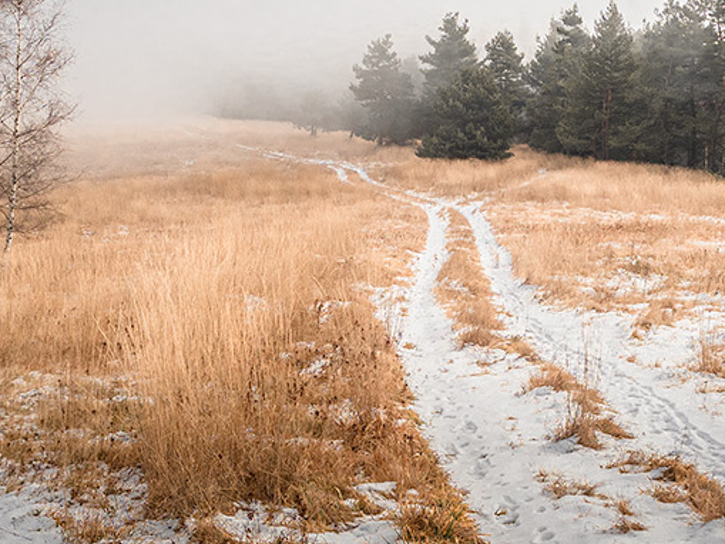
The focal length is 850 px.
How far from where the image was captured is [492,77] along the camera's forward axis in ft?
176

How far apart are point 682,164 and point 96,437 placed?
2001 inches

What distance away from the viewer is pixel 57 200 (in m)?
35.3

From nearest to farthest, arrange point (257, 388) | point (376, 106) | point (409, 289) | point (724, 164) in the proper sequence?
point (257, 388), point (409, 289), point (724, 164), point (376, 106)

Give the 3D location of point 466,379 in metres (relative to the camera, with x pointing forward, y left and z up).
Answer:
(10.47, -1.16, -1.24)

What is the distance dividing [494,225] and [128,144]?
4994 centimetres

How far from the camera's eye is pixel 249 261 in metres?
14.4

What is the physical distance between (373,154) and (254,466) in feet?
169

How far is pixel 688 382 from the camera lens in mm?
10189

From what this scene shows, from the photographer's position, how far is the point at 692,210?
28.6 metres

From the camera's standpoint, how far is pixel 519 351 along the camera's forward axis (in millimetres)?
11367

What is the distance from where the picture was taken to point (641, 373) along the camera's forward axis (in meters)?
10.6

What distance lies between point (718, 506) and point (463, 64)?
5264 cm

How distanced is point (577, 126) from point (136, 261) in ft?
129

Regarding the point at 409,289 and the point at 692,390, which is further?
the point at 409,289

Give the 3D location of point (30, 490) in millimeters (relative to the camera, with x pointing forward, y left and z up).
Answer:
(6808, 2728, -1732)

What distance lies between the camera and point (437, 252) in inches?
847

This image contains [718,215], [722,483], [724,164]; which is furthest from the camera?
[724,164]

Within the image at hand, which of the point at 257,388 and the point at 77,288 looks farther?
the point at 77,288

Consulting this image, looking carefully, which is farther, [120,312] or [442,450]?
[120,312]

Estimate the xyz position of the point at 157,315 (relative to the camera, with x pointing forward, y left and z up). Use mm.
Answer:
(9911, 2490, -469)

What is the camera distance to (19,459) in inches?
287

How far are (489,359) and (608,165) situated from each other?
1365 inches
